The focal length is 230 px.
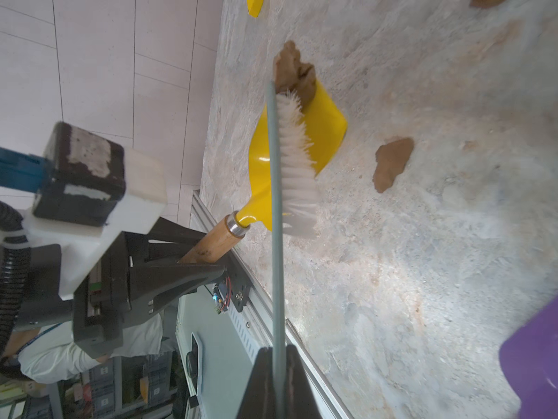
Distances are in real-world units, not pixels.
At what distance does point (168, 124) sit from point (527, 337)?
0.716 m

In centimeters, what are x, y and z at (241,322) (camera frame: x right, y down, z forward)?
(-7.3, 20.4, 44.3)

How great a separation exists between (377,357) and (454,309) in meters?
0.087

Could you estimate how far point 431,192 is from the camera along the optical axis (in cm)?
18.7

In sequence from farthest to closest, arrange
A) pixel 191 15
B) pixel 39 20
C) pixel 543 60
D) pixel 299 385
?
pixel 191 15, pixel 39 20, pixel 543 60, pixel 299 385

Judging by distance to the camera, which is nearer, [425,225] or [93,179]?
[93,179]

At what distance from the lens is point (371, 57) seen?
9.25 inches

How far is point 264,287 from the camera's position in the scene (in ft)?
1.268

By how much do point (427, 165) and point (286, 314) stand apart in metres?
0.252

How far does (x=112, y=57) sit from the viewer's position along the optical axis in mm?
531

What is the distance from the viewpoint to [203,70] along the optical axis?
2.036 ft

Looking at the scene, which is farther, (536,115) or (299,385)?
(536,115)

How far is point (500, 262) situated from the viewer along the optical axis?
152 mm

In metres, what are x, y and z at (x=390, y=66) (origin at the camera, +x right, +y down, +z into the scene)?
(0.100, -0.119, 0.219)

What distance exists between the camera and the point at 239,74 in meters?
0.478

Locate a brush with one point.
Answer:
[296, 152]

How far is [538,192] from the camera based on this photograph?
0.141 m

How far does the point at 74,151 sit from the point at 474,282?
0.793 ft
